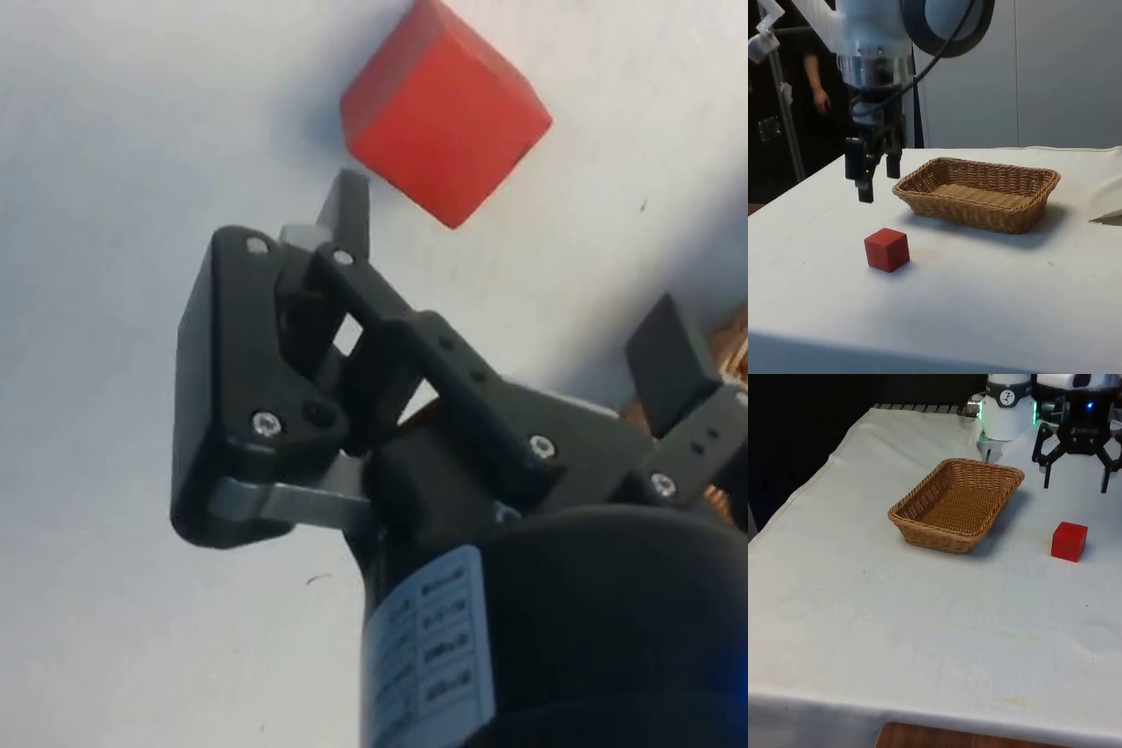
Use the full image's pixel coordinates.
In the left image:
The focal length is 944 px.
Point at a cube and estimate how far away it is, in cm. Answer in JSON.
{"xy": [441, 109], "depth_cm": 30.3}
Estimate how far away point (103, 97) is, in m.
0.34
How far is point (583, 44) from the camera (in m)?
0.34
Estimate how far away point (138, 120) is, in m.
0.35
